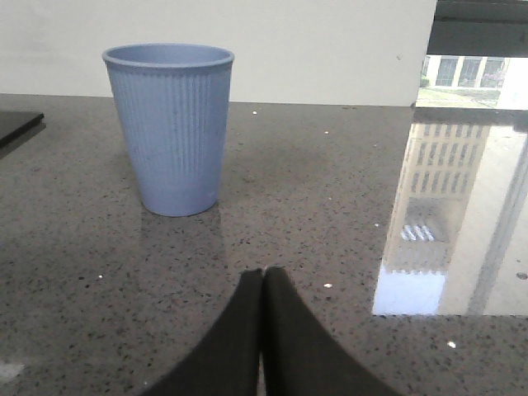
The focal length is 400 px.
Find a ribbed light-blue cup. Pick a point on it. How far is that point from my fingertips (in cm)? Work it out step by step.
Where the fingertips would meet: pixel (269, 299), depth ≈ 11.7 cm
Ribbed light-blue cup: pixel (172, 127), depth ≈ 24.8 cm
Forward = object depth - fingertip depth = 24.8 - 11.7 = 13.1 cm
Right of the fingertips ≈ -5.9 cm
Down from the fingertips ≈ -7.0 cm
Distance = √(forward² + right² + down²) = √(13.1² + (-5.9)² + (-7.0)²) = 16.0 cm
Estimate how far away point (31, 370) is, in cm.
17.4
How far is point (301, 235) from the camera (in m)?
0.275
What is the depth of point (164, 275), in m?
0.231
